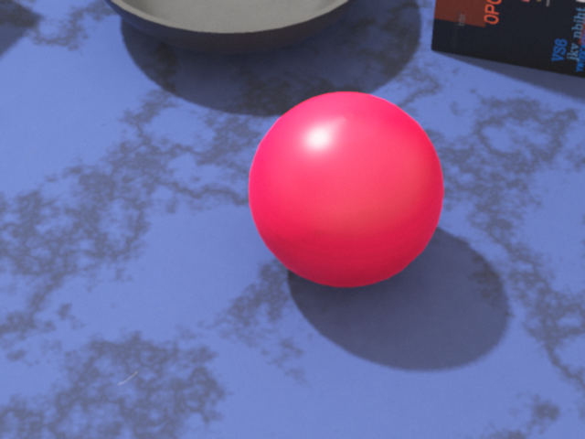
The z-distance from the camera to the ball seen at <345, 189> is 40.9 cm.
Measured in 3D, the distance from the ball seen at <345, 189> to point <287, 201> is 2.0 cm.
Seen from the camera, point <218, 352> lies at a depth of 43.5 cm.
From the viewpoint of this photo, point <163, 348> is 43.6 cm away.
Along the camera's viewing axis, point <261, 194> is 42.5 cm out.
